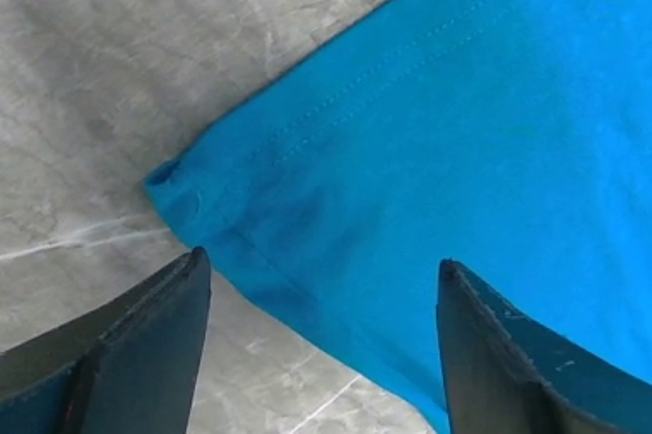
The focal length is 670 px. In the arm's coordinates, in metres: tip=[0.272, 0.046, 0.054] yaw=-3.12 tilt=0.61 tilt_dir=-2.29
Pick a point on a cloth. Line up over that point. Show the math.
Cloth: at (630, 110)
Where the gripper would land: (260, 194)
Gap right in the image ≈ 0.130 m
Gap up in the image ≈ 0.008 m
Image right, in the arm's axes = (cos(yaw), sin(yaw)) = (cos(-3.12), sin(-3.12)) = (-1.000, -0.022)
Image up, in the arm's axes = (-sin(yaw), cos(yaw)) = (0.022, -1.000)
Move = gap right × image right + gap up × image up = 0.130 × (-1.000, -0.022) + 0.008 × (0.022, -1.000) = (-0.130, -0.011) m
New position = tip + move = (0.272, 0.046) + (-0.130, -0.011) = (0.142, 0.035) m
Length of the move = √((-0.130)² + (-0.011)²) = 0.130 m
Lined up before moving (within 0.02 m)? 0.130 ≥ 0.02, so no
